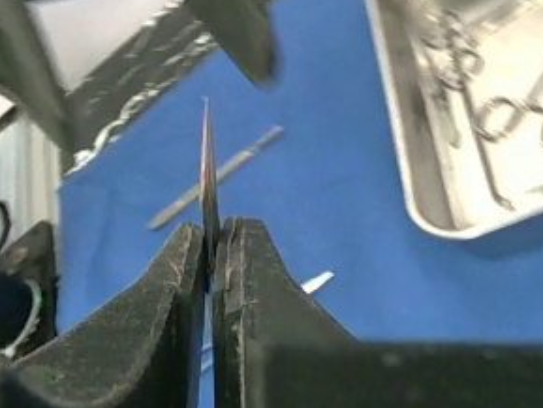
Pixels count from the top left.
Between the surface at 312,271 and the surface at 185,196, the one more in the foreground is the surface at 312,271.
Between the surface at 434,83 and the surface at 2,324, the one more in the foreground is the surface at 434,83.
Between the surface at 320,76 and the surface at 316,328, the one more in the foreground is the surface at 316,328.
